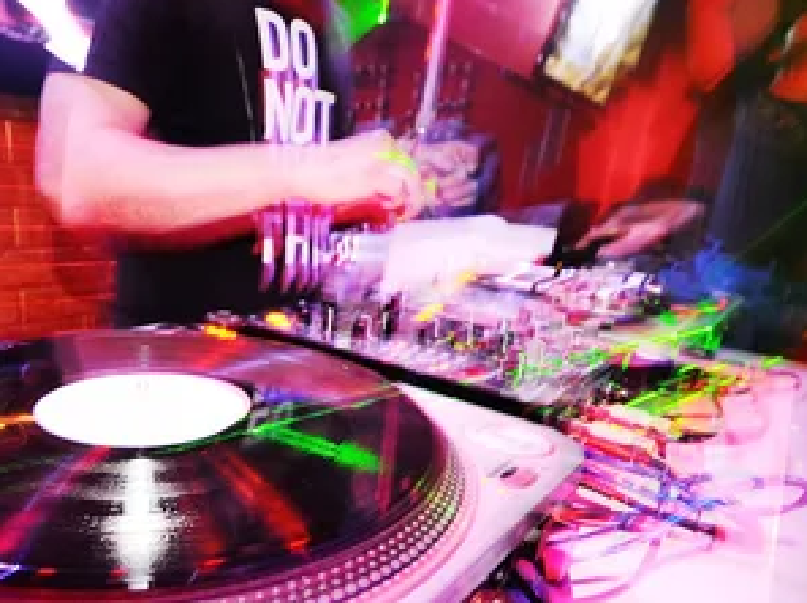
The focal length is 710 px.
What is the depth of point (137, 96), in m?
0.70
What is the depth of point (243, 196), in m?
0.76
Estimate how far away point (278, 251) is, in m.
0.81
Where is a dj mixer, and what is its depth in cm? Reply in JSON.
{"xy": [517, 338], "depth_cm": 55.9}
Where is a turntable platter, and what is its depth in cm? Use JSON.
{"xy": [115, 490], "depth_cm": 32.8}
